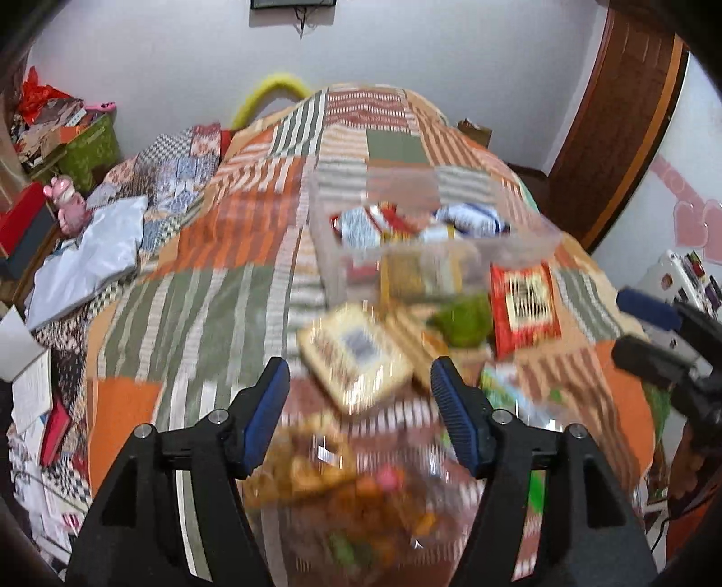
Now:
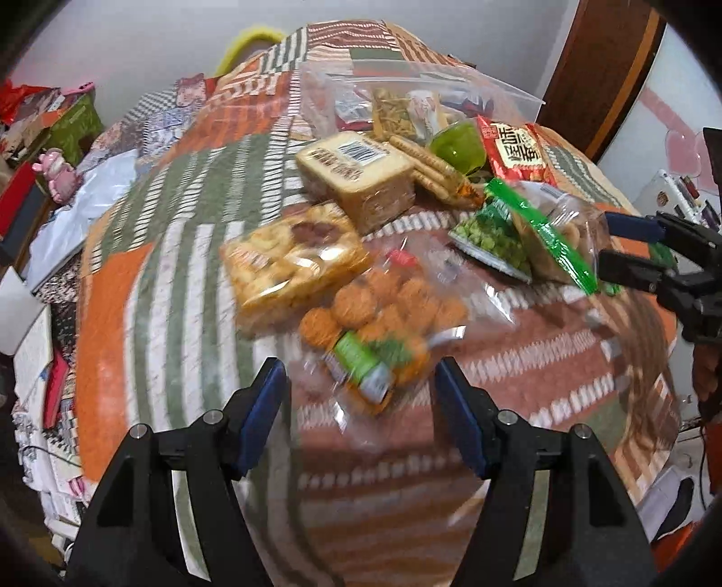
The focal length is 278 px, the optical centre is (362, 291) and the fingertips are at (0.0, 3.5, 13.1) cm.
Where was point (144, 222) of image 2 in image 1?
[147, 350]
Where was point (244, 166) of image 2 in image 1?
[245, 313]
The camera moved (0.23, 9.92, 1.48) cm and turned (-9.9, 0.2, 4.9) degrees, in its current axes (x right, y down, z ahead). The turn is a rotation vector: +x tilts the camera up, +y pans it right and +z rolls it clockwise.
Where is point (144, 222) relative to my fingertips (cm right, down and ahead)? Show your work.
In image 1: (147, 350)
Lens distortion: too large to triangulate
Estimated depth ≈ 18.7 cm
Right of the camera ≈ -19.7 cm
Down from the camera ≈ -6.3 cm
From the fingertips = (right, down, depth) - fingertips = (-19.7, -6.3, 18.7) - (0.0, 3.5, 13.1) = (-19.7, -9.8, 5.6) cm
Would the fingertips close on that exact spot? no
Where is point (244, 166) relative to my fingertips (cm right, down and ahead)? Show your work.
In image 1: (245, 313)
Lens distortion: too large to triangulate
Estimated depth ≈ 21.5 cm
Right of the camera ≈ -10.5 cm
Down from the camera ≈ -11.2 cm
From the fingertips = (right, down, depth) - fingertips = (-10.5, -11.2, 21.5) - (0.0, 3.5, 13.1) = (-10.5, -14.7, 8.4) cm
Would the fingertips close on that exact spot? no
